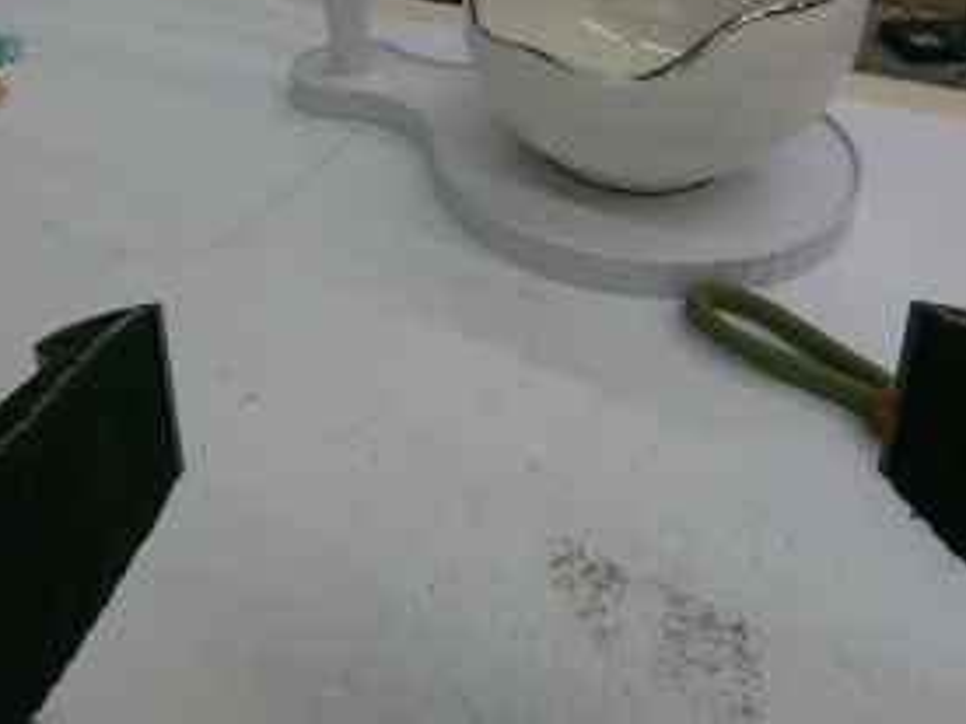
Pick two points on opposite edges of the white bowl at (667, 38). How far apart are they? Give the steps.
Actual size: about 12.0 cm
Edges: (470, 38), (859, 38)
Size in pixels = 859 - 470 = 389 px
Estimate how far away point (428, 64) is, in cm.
36.0
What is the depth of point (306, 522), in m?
0.192
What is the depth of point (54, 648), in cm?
6.7
